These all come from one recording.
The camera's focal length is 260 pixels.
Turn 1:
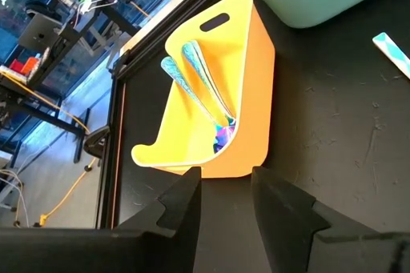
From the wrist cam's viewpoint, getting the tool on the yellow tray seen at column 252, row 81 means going up.
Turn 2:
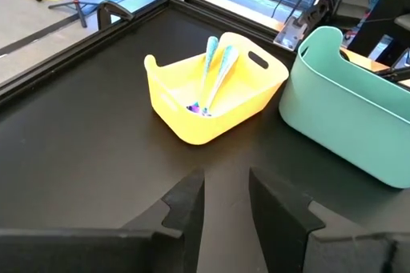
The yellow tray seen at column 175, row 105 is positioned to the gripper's left.
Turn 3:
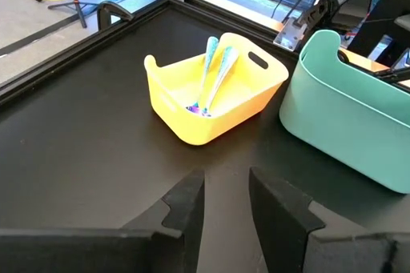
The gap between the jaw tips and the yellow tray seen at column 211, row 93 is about 323 millimeters.
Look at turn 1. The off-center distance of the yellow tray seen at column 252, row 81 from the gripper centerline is 35 millimeters right.
